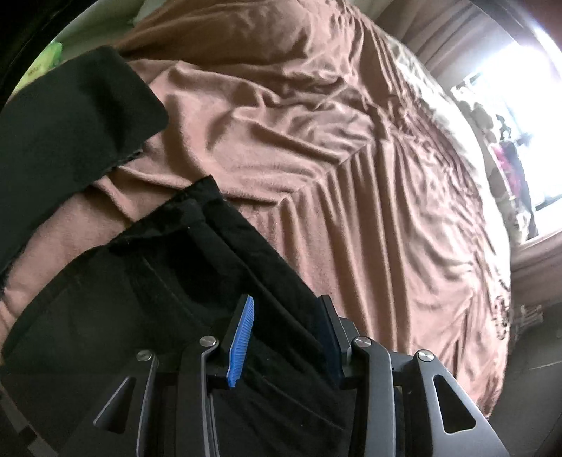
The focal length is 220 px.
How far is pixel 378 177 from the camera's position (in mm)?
267

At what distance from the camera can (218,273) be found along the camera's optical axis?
0.14 metres

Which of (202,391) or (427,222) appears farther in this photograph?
(427,222)

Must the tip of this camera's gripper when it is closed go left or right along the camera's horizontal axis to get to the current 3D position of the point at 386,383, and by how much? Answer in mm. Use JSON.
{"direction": "right", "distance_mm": 33}

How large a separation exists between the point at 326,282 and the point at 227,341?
0.13m

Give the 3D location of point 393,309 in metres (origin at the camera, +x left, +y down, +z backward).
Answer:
(-0.127, 0.078, -0.215)

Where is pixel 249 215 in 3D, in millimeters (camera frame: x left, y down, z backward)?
(28, -23, -182)

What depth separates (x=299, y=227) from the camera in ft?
0.65

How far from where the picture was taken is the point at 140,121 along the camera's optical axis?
0.12 meters

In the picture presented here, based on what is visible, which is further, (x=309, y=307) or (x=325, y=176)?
(x=325, y=176)

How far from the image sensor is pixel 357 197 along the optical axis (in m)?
0.24

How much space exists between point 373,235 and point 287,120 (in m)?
0.17

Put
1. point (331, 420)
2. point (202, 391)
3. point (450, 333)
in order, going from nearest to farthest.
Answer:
point (202, 391), point (331, 420), point (450, 333)

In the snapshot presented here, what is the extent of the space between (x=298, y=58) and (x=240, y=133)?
16.8cm

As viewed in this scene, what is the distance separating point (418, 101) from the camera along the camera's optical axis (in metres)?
0.48

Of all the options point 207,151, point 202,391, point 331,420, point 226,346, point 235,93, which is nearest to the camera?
point 202,391

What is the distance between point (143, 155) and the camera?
0.489ft

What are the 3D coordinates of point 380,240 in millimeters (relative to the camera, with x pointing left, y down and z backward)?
(-115, -2, -234)

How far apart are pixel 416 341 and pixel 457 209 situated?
39.2 centimetres

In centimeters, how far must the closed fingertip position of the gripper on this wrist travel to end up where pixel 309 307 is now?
4.0

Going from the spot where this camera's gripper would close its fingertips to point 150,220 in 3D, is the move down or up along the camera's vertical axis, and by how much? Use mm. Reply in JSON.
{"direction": "up", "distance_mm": 50}

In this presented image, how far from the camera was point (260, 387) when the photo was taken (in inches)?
5.23

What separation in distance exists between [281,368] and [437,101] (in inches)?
39.42

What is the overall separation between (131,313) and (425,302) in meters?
0.34

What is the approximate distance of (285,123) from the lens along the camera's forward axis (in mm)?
234

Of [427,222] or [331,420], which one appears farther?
[427,222]

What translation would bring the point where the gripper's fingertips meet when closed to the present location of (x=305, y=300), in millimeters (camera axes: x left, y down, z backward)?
(-18, 10, -31)
